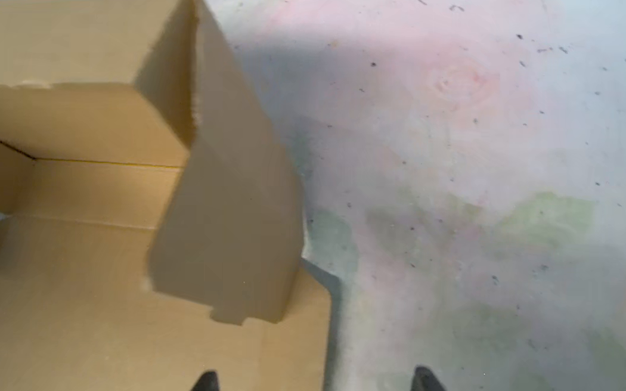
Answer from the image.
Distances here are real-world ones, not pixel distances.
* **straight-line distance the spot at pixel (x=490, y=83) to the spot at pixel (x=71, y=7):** 9.0 in
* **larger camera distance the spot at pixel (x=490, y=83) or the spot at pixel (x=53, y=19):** the spot at pixel (x=490, y=83)
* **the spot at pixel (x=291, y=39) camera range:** 11.3 in
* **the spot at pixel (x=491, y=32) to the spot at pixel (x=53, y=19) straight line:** 9.9 in
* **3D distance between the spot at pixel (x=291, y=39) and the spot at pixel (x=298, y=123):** 2.6 in
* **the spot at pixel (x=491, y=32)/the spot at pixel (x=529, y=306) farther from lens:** the spot at pixel (x=491, y=32)
